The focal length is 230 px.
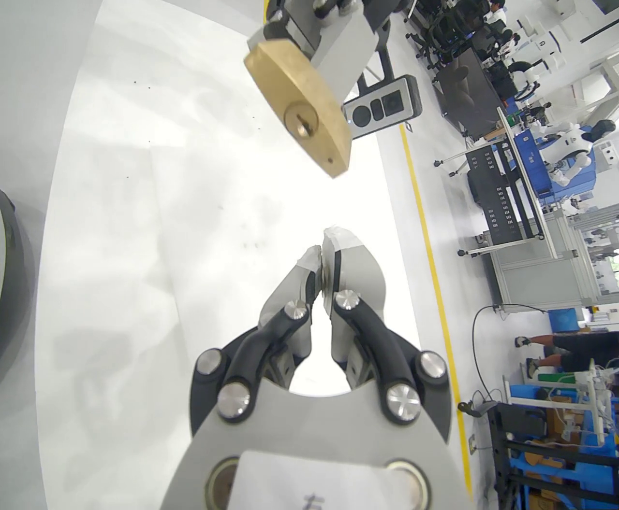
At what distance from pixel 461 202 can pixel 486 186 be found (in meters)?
0.538

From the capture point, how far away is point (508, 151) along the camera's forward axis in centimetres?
235.8

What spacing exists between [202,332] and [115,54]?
40.8 centimetres

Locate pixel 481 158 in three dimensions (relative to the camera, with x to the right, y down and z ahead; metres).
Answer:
(1.926, -0.972, 2.516)

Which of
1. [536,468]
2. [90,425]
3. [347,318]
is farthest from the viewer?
[536,468]

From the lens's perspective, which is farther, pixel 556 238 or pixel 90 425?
pixel 556 238

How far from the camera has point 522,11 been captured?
3.577m

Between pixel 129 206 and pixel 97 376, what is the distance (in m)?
0.188

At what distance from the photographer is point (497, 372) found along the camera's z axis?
2248 mm

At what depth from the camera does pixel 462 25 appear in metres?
3.670

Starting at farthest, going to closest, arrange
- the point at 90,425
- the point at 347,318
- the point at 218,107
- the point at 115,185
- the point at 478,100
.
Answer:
the point at 478,100, the point at 218,107, the point at 115,185, the point at 90,425, the point at 347,318

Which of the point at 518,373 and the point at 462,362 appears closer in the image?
the point at 462,362

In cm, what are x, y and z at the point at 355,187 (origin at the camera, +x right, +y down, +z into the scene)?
(10.2, -12.8, 51.6)

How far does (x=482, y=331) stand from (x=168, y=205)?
2941 mm

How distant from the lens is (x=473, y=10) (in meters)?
3.493

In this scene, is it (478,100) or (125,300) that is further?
(478,100)

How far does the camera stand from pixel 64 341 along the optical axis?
20.8cm

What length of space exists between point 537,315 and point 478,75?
13.741 feet

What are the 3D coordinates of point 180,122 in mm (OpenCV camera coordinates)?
(-190, -180, 327)

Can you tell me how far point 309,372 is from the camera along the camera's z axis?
341 mm

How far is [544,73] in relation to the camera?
308.6cm

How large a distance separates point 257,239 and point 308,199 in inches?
5.15

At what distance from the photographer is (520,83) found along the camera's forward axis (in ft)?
11.048
